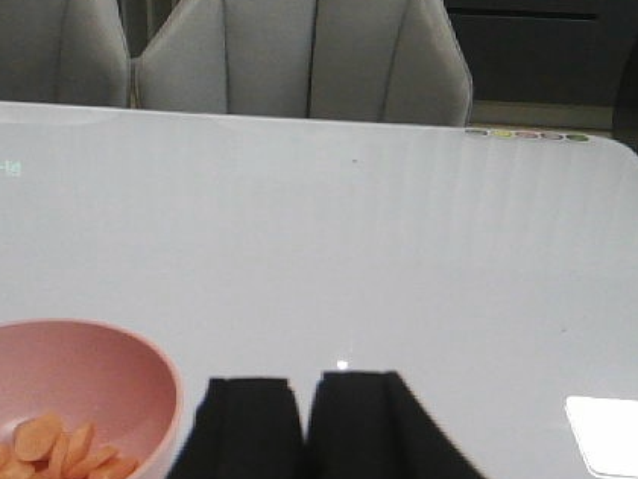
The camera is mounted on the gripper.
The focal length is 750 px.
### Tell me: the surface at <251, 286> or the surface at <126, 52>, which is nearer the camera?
the surface at <251, 286>

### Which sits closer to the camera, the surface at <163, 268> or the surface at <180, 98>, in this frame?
the surface at <163, 268>

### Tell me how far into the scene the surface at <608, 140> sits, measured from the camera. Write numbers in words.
eighty-five centimetres

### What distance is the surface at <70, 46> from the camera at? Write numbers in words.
one hundred eight centimetres

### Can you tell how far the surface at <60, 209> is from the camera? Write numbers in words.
sixty-one centimetres

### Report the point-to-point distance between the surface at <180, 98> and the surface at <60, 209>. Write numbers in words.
forty-nine centimetres

